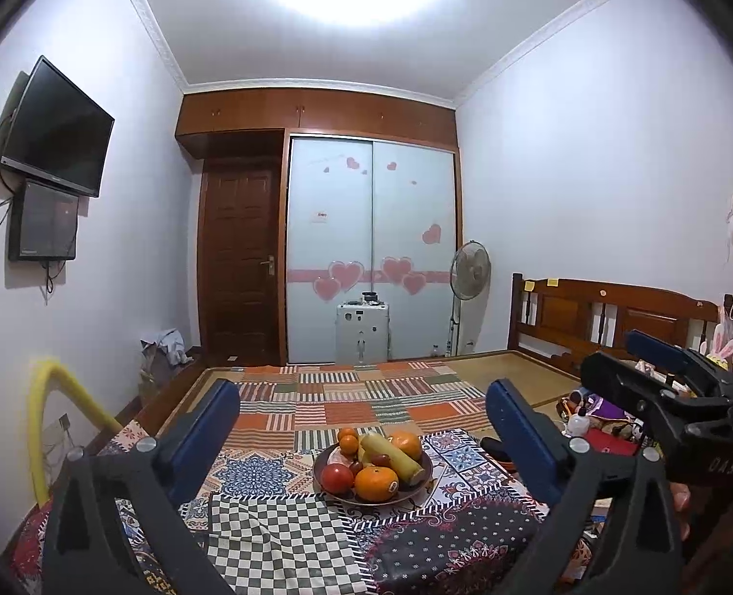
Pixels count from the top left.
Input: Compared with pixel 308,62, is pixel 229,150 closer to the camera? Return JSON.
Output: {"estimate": false}
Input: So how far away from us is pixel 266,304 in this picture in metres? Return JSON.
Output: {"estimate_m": 2.83}
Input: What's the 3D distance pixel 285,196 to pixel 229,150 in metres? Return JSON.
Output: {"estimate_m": 0.97}
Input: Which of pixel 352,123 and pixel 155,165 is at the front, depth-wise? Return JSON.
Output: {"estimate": "pixel 155,165"}
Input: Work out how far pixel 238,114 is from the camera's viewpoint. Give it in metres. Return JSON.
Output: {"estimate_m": 2.00}
